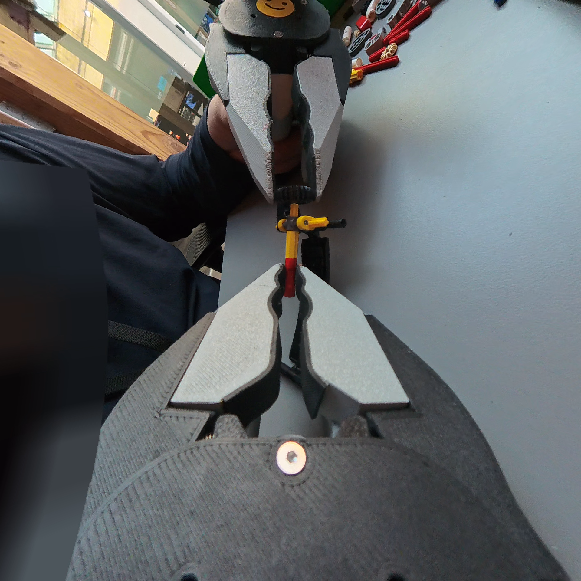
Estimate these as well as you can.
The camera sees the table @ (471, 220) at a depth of 0.111 meters.
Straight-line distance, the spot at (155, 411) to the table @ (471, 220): 0.141 meters.
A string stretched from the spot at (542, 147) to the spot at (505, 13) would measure 0.095 meters.
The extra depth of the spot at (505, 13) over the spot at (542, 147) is 0.030 meters.
